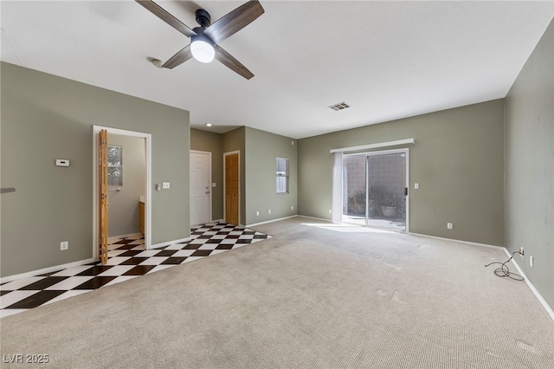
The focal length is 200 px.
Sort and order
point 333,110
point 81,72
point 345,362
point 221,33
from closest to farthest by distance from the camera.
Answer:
point 345,362 → point 221,33 → point 81,72 → point 333,110

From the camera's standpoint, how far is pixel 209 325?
1.71 meters

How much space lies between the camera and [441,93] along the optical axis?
3.36 metres

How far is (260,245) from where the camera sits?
3807 mm

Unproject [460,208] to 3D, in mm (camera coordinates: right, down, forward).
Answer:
(3694, 480, 3943)

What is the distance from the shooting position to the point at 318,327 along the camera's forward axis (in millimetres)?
1675

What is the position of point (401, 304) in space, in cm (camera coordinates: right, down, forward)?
(127, 122, 200)

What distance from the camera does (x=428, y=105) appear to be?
3865mm

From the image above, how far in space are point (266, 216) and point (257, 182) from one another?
1094mm

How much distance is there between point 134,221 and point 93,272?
201 centimetres

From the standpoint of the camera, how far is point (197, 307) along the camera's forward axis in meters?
1.96

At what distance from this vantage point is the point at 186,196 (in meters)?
4.08

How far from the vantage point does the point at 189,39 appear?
2.14 meters

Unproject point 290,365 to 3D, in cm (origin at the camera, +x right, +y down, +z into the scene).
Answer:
(9, 123, 132)

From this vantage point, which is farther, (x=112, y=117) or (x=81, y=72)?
(x=112, y=117)

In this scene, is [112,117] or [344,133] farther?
[344,133]

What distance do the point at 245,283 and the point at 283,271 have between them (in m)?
0.57

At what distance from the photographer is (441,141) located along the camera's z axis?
414cm

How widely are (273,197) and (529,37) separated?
17.2ft

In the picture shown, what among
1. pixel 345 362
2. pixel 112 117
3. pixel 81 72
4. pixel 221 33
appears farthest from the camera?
pixel 112 117

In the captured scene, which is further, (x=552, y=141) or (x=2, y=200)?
(x=2, y=200)

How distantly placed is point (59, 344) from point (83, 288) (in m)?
1.00

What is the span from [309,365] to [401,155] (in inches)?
189
